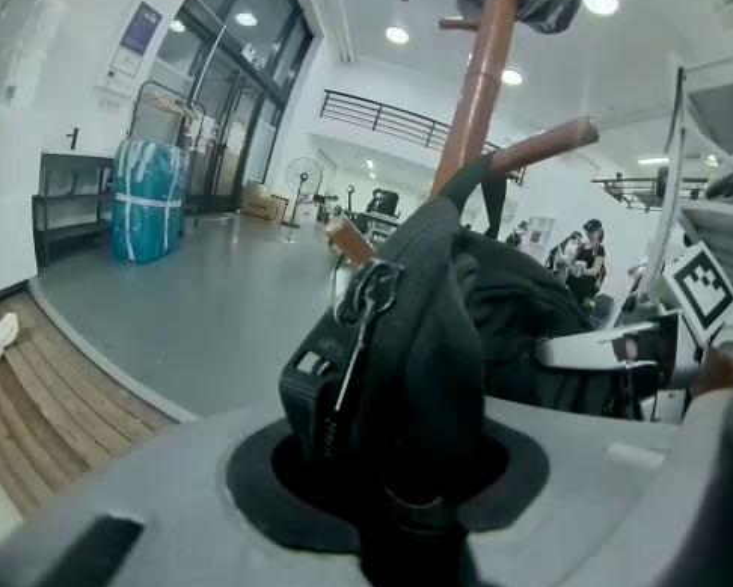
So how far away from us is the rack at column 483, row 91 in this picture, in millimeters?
131
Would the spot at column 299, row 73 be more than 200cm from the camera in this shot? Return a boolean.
True
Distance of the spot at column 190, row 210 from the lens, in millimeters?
2717
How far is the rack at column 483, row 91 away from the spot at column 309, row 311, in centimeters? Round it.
167
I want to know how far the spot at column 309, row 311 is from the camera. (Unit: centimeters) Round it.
169
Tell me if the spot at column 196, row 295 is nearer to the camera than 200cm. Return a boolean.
True
